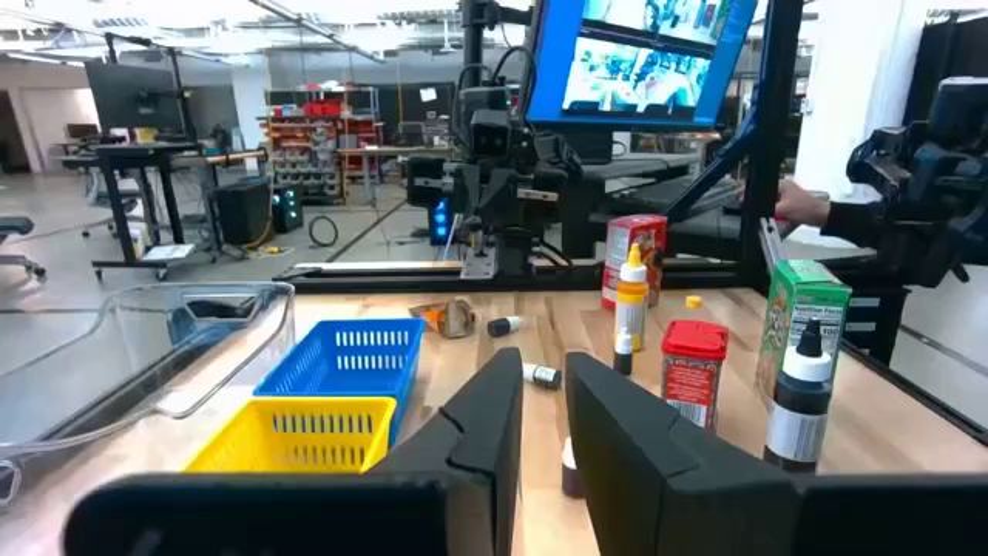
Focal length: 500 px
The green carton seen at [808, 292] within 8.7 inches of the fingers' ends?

no

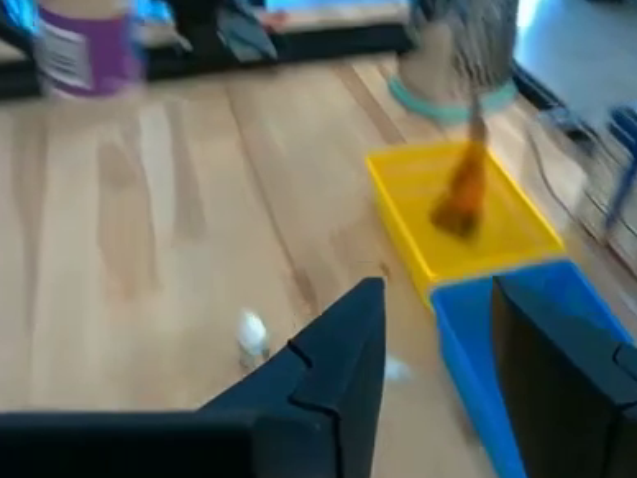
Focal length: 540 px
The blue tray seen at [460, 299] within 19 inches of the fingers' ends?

yes

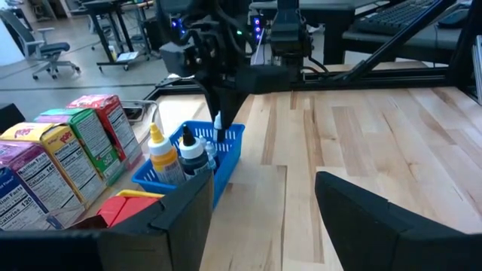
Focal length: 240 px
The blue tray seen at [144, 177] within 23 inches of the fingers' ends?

yes

